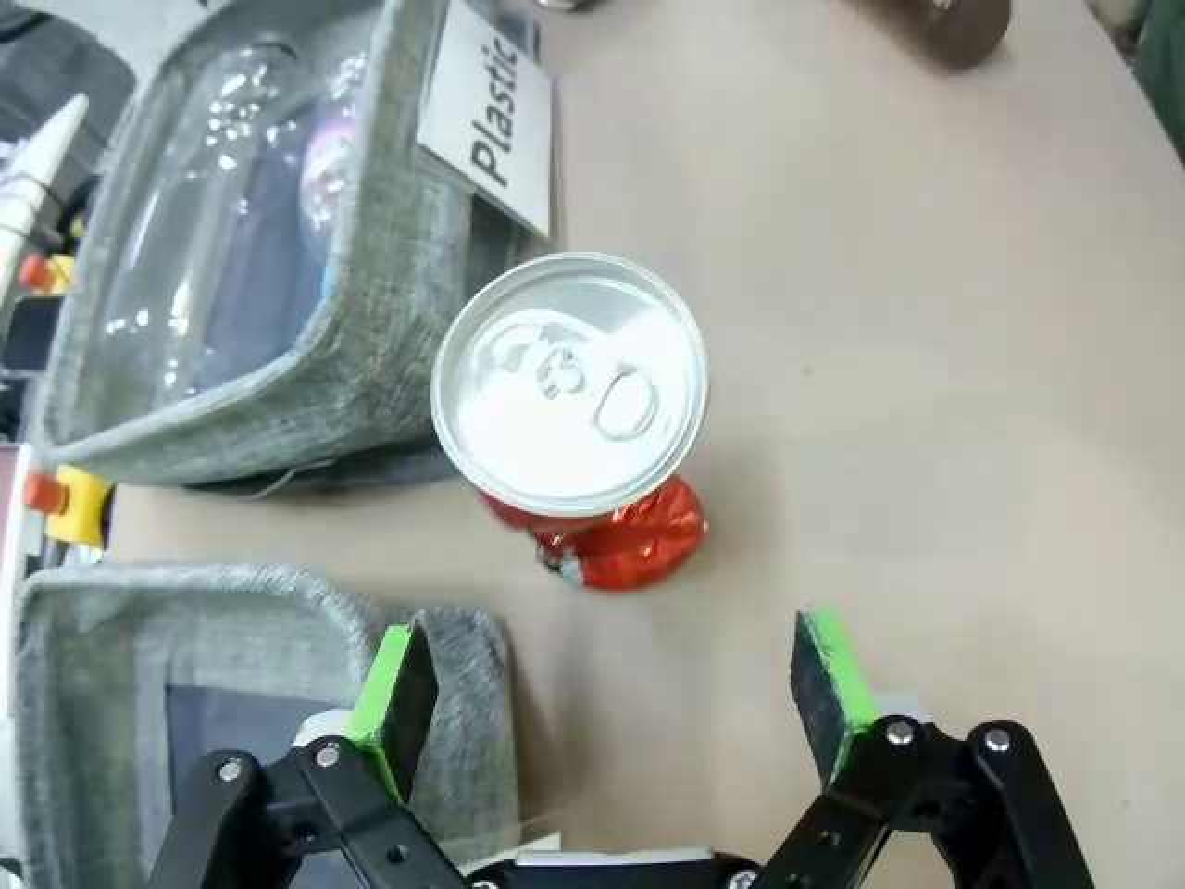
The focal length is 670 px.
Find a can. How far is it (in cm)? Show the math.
Position in the image: (569, 371)
Endpoints: (446, 452), (704, 354)
Size in pixels = sqrt((704 - 446)^2 + (452 - 354)^2) = 276 px
Real size ≈ 5.0 cm
Depth = focal length * real size / size in pixels = 670 * 5.0 / 276 = 12.1 cm
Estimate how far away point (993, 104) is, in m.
0.238
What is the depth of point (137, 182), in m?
0.303
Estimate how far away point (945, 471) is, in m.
0.207
